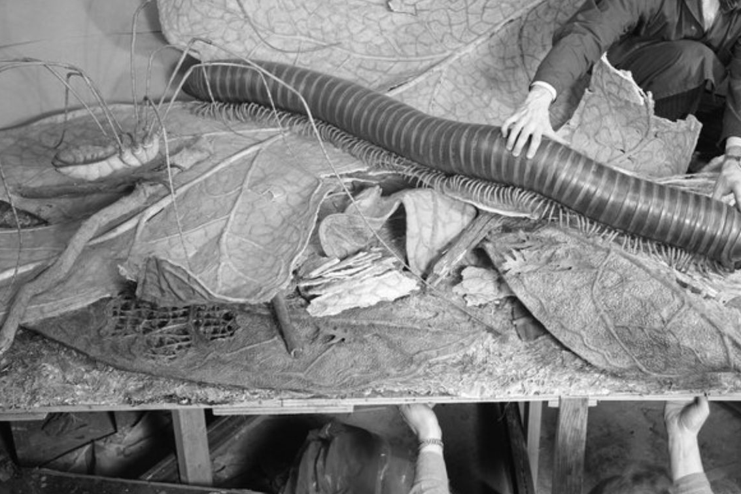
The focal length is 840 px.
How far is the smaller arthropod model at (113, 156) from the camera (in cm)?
263.1
